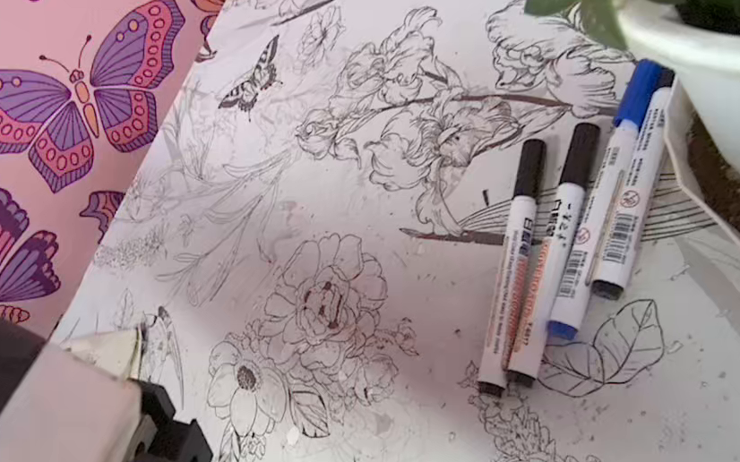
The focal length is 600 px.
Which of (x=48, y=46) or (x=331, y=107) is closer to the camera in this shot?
(x=331, y=107)

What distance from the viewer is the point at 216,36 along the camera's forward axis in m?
0.67

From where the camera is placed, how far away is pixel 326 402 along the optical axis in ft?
1.29

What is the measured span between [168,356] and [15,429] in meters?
0.43

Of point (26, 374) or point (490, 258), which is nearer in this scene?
point (26, 374)

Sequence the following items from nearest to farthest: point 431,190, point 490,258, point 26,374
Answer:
1. point 26,374
2. point 490,258
3. point 431,190

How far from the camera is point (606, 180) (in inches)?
12.97

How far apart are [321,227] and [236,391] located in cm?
13.2

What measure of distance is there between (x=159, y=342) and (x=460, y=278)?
295 millimetres

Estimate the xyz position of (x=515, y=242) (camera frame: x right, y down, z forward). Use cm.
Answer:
(7.5, 0.6, 34.5)

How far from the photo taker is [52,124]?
66.1 cm

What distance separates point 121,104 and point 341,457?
52.2cm

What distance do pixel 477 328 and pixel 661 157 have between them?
0.12 m

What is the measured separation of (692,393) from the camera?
0.938ft

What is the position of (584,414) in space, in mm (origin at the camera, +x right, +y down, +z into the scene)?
(98, 82, 306)

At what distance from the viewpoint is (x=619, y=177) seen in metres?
0.33

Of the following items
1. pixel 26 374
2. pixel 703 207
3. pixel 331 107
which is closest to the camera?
pixel 26 374

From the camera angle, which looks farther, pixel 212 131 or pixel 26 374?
pixel 212 131

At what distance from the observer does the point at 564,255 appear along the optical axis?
0.33 metres

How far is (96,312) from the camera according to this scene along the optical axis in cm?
60.7

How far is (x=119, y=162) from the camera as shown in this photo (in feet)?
2.39

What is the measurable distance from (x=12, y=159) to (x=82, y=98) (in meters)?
0.10

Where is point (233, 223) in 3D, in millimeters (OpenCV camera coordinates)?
(-123, -6, 522)
